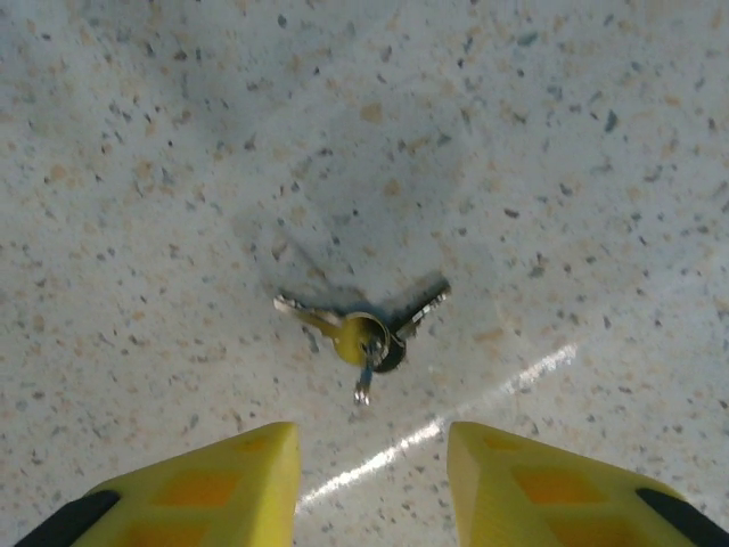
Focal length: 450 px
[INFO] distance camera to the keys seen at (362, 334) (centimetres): 11.2
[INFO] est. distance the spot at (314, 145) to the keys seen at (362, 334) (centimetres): 4.7
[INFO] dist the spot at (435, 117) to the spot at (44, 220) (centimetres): 9.9
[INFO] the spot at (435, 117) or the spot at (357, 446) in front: spot at (435, 117)
